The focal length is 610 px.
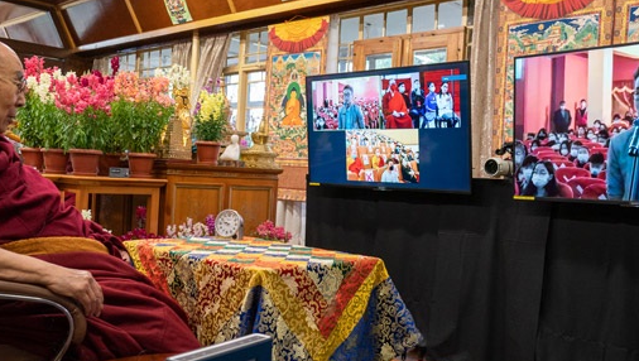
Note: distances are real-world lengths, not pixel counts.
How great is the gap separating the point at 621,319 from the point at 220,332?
2094 millimetres

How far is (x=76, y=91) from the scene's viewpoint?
293 centimetres

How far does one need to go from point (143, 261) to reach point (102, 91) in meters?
1.38

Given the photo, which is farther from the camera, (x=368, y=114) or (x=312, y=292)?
(x=368, y=114)

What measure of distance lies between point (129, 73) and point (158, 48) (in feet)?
15.3

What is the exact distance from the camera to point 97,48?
8065 mm

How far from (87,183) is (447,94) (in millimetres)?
1929

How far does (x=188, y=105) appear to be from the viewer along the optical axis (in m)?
3.53

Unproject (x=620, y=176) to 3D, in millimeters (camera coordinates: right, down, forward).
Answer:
(1368, -19, 2763)

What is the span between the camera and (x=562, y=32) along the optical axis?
3938 mm

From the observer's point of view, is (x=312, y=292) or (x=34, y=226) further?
(x=312, y=292)

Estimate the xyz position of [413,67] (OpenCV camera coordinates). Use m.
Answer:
(0.53, -0.64, 3.46)

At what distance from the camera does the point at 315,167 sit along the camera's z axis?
410 centimetres

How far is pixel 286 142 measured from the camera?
5.71 meters

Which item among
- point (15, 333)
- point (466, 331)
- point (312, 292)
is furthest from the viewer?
point (466, 331)

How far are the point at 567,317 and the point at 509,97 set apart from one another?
173 cm

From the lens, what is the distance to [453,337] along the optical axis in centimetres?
341

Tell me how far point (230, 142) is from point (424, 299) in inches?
60.6

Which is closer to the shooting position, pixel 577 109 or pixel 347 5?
pixel 577 109

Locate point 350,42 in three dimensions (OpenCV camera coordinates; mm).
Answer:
(277, -1241, 5478)

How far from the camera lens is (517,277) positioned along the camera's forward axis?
125 inches

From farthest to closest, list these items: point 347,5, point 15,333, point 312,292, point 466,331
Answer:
point 347,5 → point 466,331 → point 312,292 → point 15,333

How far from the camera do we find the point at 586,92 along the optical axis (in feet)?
9.41
